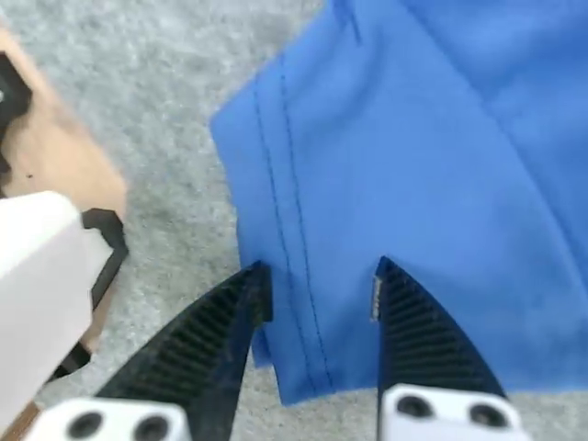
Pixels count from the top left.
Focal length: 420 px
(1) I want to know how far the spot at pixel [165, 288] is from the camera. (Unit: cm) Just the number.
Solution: 14.3
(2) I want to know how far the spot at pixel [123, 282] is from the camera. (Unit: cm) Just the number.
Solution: 14.4
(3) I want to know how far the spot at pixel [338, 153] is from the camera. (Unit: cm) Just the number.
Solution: 11.7
